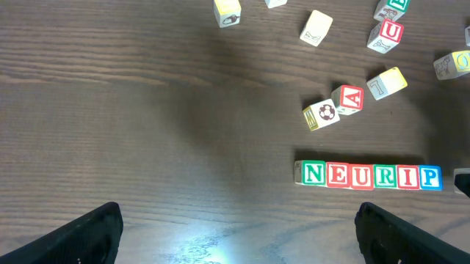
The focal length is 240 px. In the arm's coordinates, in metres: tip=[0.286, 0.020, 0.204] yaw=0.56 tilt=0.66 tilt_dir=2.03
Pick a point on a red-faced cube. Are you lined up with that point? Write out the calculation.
Red-faced cube: at (348, 94)
Going straight down, the gripper lands at: (221, 191)
Offset right in the image ≈ 0.157 m
Offset up in the image ≈ 0.123 m
Image right, in the arm's axes = (cos(yaw), sin(yaw)) = (cos(0.56), sin(0.56)) = (0.847, 0.531)
Image up, in the arm's axes = (-sin(yaw), cos(yaw)) = (-0.531, 0.847)
Move = offset right × image right + offset up × image up = 0.157 × (0.847, 0.531) + 0.123 × (-0.531, 0.847) = (0.068, 0.188) m
Target = tip + move = (0.286, 0.020) + (0.068, 0.188) = (0.354, 0.208) m
Distance to move = √(0.068² + 0.188²) = 0.200 m
Lined up (within 0.02 m)? 0.200 ≥ 0.02, so no
